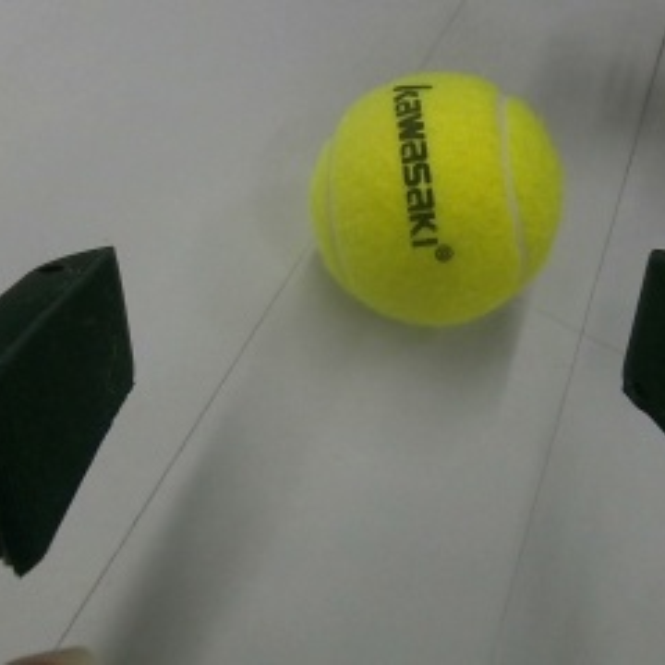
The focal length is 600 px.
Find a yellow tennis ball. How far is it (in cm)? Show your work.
Pixel: (436, 181)
Edges: (369, 306), (503, 95)
Size in the image = sqrt((503 - 369)^2 + (306 - 95)^2) = 250 px
Physical size: about 6.1 cm
Depth = focal length * physical size / size in the image = 600 * 6.1 / 250 = 14.6 cm
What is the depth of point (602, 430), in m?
0.183
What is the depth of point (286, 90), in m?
0.222
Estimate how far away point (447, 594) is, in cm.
15.0
